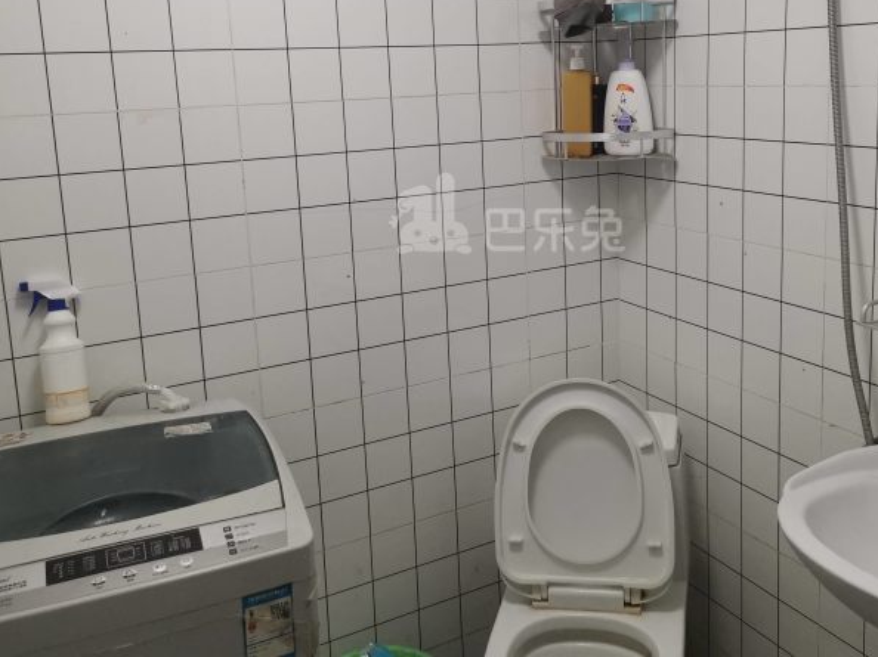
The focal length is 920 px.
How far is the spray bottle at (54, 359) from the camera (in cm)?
151.9
